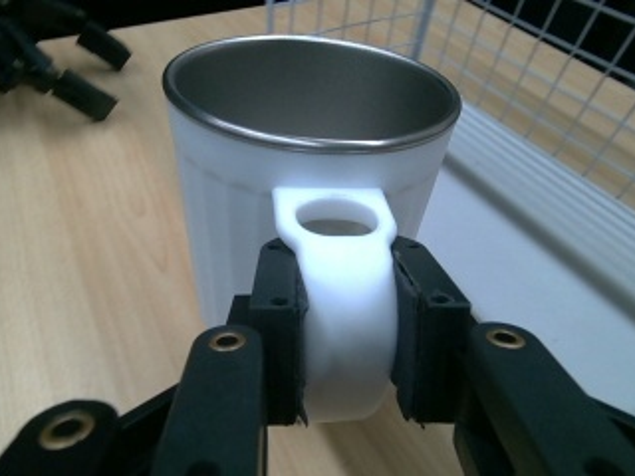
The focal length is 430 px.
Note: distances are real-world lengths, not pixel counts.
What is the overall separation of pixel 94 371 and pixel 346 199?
173mm

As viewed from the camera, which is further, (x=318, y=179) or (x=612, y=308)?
(x=612, y=308)

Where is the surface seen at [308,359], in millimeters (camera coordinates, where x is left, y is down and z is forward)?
(2, 22, 79)

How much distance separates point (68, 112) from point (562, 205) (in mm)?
367

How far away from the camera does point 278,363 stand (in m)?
0.072

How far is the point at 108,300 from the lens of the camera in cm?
22.7

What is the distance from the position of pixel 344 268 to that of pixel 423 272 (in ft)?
0.048

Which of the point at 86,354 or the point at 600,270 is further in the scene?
the point at 600,270

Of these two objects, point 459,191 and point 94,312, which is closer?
point 94,312

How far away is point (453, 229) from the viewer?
0.264 metres

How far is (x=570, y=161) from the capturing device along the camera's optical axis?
0.327m

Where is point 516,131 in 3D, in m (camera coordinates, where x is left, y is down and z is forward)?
(-0.159, -0.085, 0.349)

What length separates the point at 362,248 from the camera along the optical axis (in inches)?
3.20

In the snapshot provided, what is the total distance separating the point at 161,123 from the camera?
0.332 m

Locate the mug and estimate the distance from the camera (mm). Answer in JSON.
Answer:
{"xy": [310, 187], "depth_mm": 92}

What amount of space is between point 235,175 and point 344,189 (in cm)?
2.4

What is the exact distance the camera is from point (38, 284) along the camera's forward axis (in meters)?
0.229

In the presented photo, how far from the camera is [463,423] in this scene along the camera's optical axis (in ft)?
0.245
